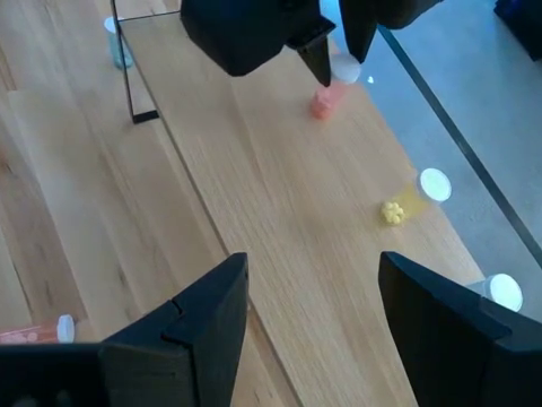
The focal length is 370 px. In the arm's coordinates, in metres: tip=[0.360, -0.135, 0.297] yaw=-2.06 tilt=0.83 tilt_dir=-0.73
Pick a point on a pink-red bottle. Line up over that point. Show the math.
Pink-red bottle: at (325, 98)
Spot straight below the gripper: (219, 343)
Gap right in the picture ≈ 0.061 m
Gap up in the picture ≈ 0.190 m
Picture right, in the arm's axes = (cos(yaw), sin(yaw)) = (cos(-2.06), sin(-2.06)) = (-0.470, -0.883)
Picture up, in the arm's axes = (-sin(yaw), cos(yaw)) = (0.883, -0.470)
Move = gap right × picture right + gap up × picture up = 0.061 × (-0.470, -0.883) + 0.190 × (0.883, -0.470) = (0.139, -0.143) m
New position = tip + move = (0.360, -0.135) + (0.139, -0.143) = (0.499, -0.278) m
Length of the move = √(0.139² + (-0.143)²) = 0.199 m
Lined up before moving (within 0.02 m)? 0.199 ≥ 0.02, so no
